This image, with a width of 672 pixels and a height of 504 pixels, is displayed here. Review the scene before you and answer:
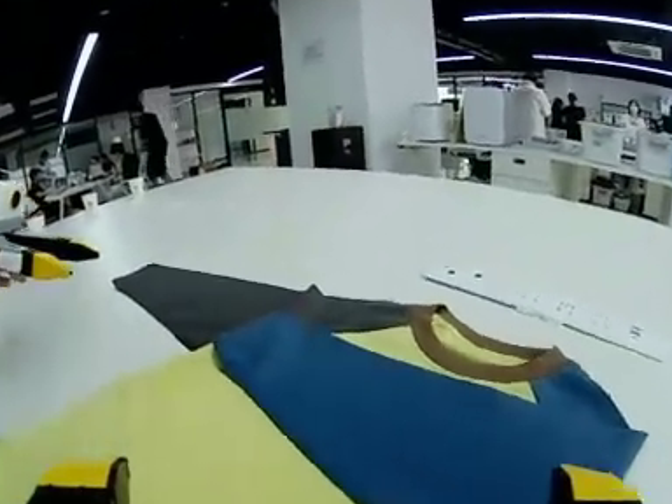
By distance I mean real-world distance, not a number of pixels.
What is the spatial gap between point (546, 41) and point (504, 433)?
685.4 centimetres

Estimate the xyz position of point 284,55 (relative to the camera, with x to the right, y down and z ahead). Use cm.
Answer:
(-47.3, -186.3, 309.1)

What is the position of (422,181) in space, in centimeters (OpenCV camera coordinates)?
(25.0, -20.9, 103.9)

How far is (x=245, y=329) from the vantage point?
0.337m

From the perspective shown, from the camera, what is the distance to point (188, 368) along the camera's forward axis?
0.948ft

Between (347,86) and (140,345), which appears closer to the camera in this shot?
(140,345)

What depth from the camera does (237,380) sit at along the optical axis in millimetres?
272

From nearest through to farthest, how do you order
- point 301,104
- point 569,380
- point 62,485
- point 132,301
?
point 62,485
point 569,380
point 132,301
point 301,104

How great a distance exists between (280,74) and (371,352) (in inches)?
139.77

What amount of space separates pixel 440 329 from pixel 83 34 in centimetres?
476.3

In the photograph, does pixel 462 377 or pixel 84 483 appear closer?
pixel 84 483

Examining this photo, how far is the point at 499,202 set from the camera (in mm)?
783

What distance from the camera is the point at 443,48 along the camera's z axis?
5.370 m

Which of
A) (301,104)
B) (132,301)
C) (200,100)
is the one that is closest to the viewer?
(132,301)

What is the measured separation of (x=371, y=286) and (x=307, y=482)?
26.6cm

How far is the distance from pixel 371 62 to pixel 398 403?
112.50 inches

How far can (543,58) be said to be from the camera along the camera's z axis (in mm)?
5155

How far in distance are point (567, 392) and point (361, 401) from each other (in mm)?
157

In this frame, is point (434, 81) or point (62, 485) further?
point (434, 81)

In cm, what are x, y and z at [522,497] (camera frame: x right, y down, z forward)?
(10.2, 12.9, 14.7)

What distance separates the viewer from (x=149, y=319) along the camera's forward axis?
387 mm

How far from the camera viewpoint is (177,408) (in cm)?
24.4

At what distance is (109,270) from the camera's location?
0.571m
